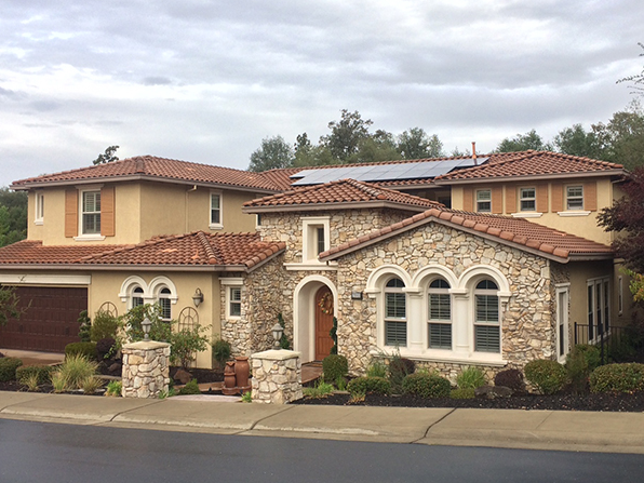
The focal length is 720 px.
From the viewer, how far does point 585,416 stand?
11951 mm

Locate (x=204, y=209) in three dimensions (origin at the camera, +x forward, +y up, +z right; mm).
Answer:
(27468, 1234, -4457)

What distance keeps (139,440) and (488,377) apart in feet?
27.6

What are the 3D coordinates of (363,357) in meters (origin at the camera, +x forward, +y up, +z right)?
(18.67, -2.98, 1.07)

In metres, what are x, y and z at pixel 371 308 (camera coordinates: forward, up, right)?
(18.73, -1.73, 1.27)

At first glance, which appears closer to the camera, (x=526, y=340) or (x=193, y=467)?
(x=193, y=467)

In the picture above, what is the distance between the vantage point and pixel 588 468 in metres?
9.28

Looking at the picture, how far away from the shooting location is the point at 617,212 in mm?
20558

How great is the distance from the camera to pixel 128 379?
53.9ft

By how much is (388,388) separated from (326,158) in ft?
153

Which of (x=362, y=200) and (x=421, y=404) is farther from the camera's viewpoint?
(x=362, y=200)

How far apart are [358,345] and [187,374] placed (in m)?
4.57

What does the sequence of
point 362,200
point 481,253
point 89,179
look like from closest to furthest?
point 481,253, point 362,200, point 89,179

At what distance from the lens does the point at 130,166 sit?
25.1 meters

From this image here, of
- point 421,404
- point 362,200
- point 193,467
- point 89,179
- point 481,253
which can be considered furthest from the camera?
point 89,179

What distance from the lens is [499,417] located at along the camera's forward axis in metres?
12.3

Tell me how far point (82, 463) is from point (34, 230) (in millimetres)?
19962

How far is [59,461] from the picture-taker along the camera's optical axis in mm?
10880

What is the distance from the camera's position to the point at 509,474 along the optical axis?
9216 mm

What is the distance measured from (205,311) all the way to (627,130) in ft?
129

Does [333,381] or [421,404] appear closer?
[421,404]

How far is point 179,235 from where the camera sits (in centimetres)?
2437

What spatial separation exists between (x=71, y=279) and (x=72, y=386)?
726 cm
